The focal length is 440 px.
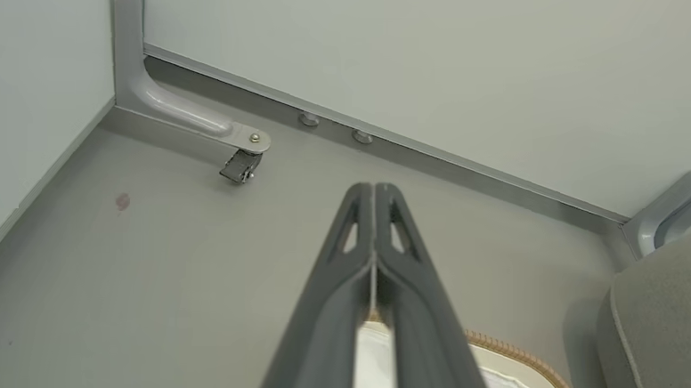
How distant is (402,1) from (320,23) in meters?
0.121

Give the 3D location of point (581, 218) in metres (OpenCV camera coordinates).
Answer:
(0.507, 0.052, 0.909)

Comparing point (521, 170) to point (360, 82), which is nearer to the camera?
point (360, 82)

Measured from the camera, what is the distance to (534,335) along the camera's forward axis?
2.184 feet

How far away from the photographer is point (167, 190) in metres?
0.608

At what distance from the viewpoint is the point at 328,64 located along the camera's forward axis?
2.151 ft

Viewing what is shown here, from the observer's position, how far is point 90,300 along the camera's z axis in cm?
48.7

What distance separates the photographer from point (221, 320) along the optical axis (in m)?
0.522

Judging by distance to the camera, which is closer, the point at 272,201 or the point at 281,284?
the point at 281,284

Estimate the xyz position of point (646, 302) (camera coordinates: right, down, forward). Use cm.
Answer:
(38.9, 14.0, 54.7)

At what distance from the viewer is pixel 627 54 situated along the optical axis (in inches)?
23.51

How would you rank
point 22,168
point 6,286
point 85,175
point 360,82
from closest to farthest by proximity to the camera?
point 22,168 → point 6,286 → point 85,175 → point 360,82

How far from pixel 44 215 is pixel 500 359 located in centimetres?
54.9

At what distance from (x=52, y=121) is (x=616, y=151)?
0.816 metres

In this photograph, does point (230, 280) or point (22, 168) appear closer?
point (22, 168)

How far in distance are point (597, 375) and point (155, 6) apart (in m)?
0.859

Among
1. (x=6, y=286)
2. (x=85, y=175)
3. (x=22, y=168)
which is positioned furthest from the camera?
(x=85, y=175)

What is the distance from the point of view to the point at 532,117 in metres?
0.691

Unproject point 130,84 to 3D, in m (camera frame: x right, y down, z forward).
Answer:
(-0.271, -0.140, 0.549)

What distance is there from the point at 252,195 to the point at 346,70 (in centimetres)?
23.8

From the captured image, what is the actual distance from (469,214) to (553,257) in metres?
0.178

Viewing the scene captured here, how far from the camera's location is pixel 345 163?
768 mm

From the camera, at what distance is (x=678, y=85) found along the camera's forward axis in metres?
0.624
